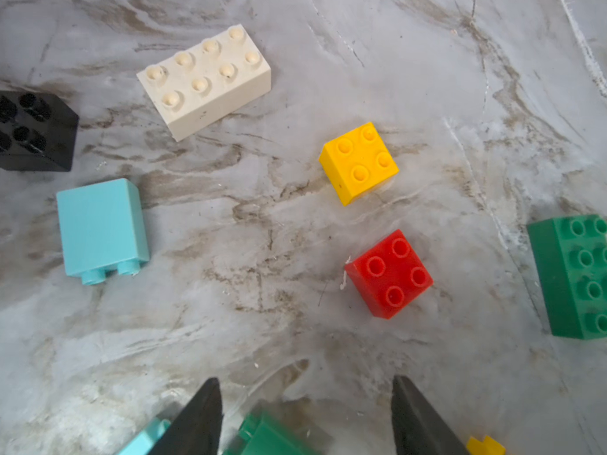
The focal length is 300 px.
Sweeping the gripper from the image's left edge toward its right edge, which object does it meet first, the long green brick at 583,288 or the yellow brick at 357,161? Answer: the yellow brick
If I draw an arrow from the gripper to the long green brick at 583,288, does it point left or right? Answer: right
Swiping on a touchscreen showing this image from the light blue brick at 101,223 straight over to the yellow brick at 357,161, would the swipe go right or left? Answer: right
